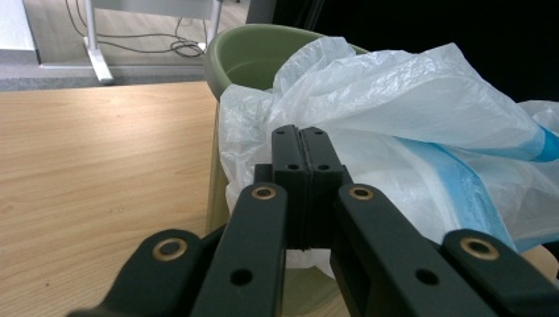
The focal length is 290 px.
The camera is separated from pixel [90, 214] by 28.2cm.
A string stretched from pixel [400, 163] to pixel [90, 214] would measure 28.9cm.
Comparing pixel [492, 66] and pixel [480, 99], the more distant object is pixel [492, 66].
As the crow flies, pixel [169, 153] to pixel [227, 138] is 26.0cm.
